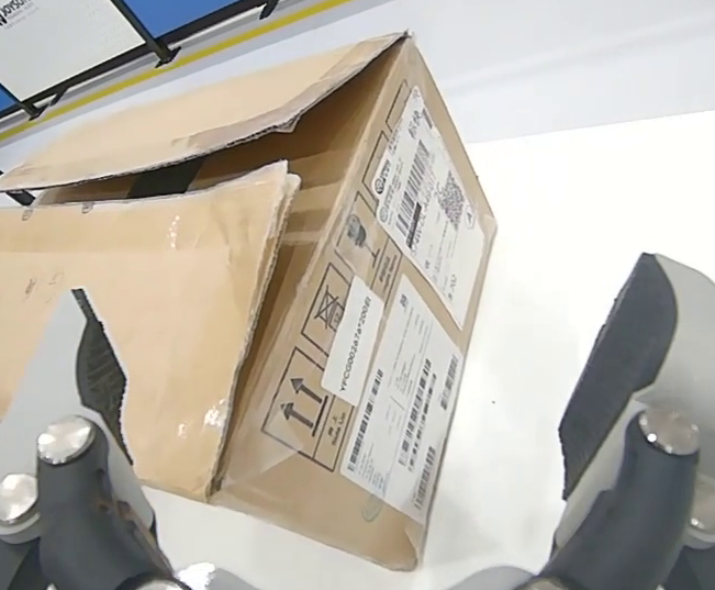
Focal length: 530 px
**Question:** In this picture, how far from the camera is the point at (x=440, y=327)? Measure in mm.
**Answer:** It's about 304mm away.

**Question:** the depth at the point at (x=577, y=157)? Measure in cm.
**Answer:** 38.1cm or so.

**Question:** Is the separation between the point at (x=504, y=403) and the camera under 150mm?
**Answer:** no

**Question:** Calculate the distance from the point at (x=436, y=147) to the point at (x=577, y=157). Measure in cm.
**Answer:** roughly 15.3cm

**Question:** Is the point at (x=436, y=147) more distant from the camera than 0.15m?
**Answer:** yes

